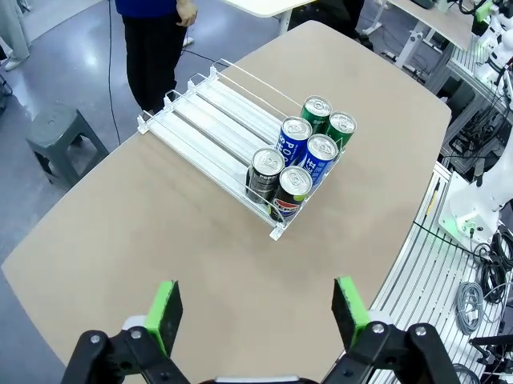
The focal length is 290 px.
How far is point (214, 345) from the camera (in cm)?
42.7
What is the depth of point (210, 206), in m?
0.535
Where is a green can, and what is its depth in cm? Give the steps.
Position in the image: (316, 111)
Edges: (302, 109), (327, 119)
Span in pixels = √((327 − 302)² + (119 − 109)²) = 27 px
True span ≈ 4.7 cm
Depth = focal length × true span ÷ span in pixels = 290 × 4.7 ÷ 27 = 50.5 cm
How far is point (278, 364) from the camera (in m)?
0.424
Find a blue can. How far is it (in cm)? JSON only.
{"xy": [321, 147], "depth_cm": 45.1}
